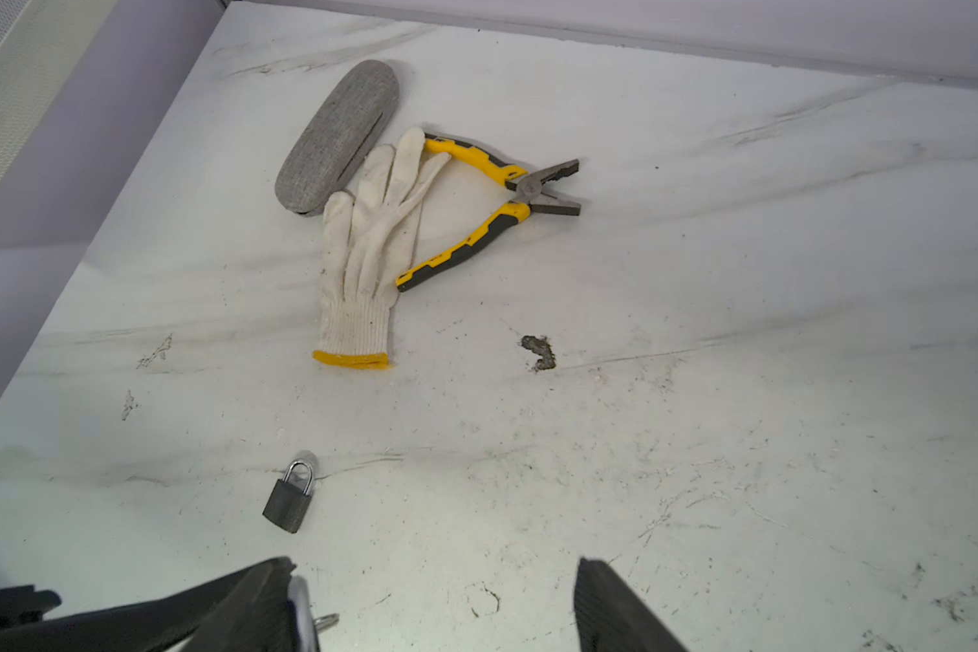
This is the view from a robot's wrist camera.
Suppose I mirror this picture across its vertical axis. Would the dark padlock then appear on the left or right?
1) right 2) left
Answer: 1
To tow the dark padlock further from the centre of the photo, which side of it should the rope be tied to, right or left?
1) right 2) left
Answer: 2
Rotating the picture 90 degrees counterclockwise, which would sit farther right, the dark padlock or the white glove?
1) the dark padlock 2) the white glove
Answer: 1
